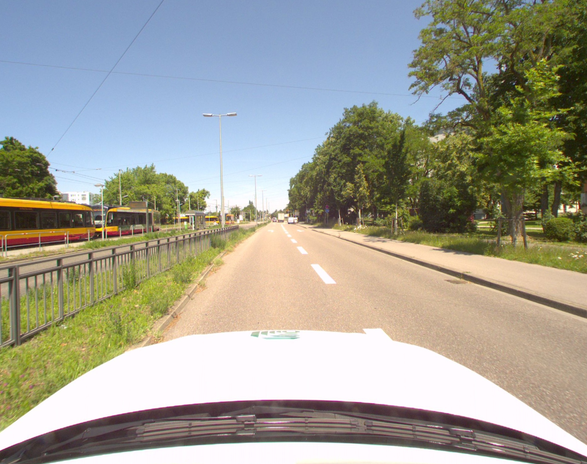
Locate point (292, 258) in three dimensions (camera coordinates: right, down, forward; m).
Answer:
(-0.08, 0.98, 11.49)

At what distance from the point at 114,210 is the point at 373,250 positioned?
2858 centimetres

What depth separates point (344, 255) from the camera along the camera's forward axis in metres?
12.2

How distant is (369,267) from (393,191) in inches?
494

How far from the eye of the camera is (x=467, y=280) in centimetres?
762

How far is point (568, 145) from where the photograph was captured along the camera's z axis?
16.8m

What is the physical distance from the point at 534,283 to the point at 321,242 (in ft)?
41.2

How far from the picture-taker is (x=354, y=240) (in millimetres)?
19024

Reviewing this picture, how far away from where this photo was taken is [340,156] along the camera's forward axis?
3854 cm

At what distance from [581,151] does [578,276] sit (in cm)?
1562

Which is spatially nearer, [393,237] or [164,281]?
[164,281]

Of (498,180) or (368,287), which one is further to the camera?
(498,180)

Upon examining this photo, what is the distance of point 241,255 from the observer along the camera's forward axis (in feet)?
40.3

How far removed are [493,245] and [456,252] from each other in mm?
1164

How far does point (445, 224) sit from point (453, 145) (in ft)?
45.1

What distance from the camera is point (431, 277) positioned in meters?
7.95

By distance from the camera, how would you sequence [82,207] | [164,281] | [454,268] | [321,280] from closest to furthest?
1. [164,281]
2. [321,280]
3. [454,268]
4. [82,207]

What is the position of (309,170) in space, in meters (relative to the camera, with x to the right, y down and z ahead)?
(3.51, -14.05, 69.98)

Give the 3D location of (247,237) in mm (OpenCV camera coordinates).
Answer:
(-3624, 397, 22996)

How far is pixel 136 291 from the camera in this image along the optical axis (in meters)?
5.18

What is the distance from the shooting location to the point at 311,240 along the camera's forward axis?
20.3m

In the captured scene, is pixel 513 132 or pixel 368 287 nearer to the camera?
pixel 368 287

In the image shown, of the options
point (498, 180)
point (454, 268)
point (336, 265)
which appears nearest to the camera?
point (454, 268)
